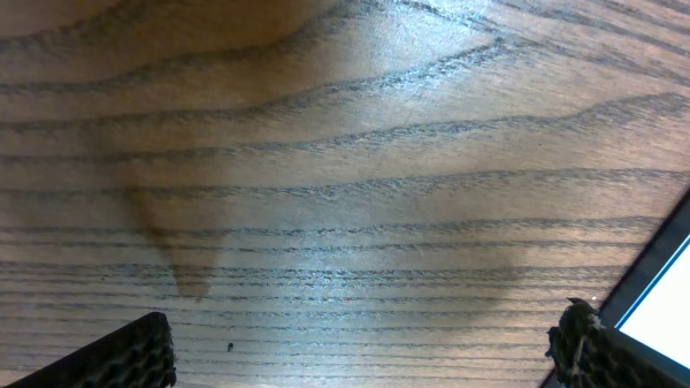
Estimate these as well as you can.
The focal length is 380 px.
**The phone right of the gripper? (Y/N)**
Y

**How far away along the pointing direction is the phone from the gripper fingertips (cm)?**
About 2.6 cm.

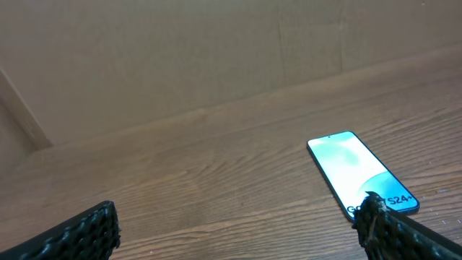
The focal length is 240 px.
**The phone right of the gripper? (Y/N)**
Y

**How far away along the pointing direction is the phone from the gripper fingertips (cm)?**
About 17.2 cm.

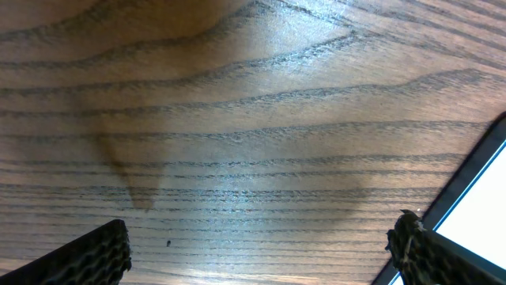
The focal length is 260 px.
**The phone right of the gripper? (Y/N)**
Y

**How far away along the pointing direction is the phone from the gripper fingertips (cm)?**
About 2.6 cm.

